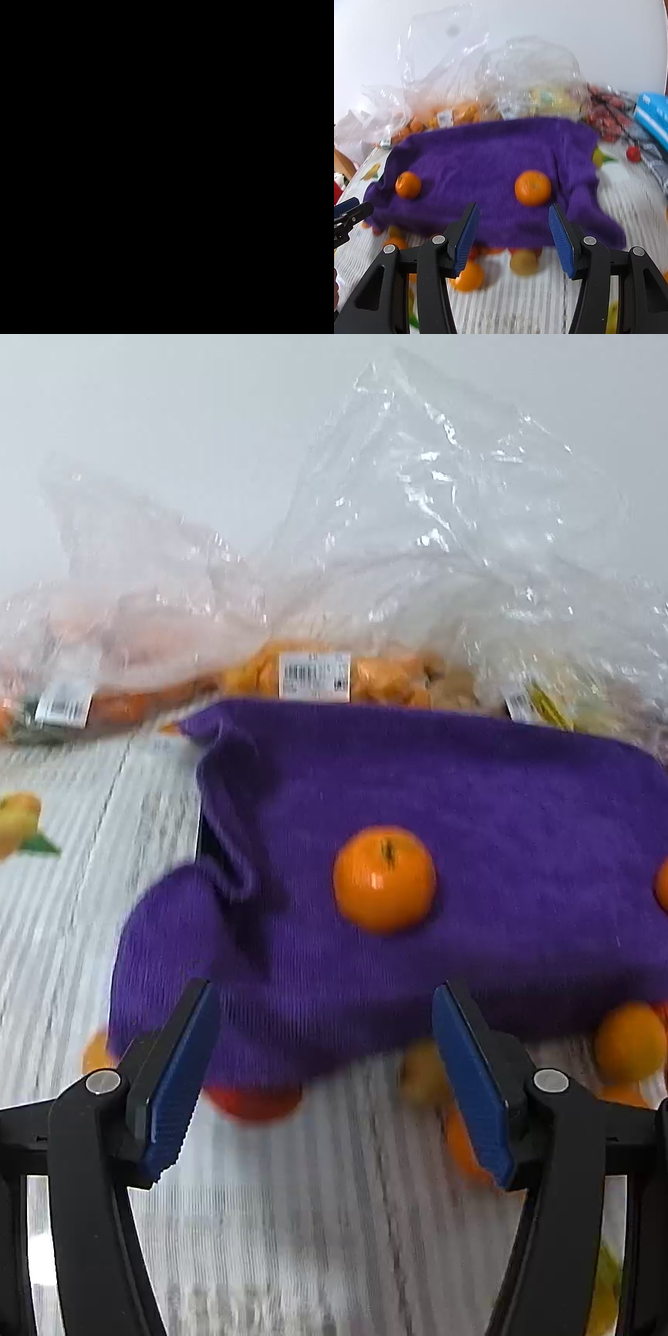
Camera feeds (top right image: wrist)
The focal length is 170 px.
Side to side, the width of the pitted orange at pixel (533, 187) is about 43 millimeters.
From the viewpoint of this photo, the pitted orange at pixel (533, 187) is 188 millimeters away.
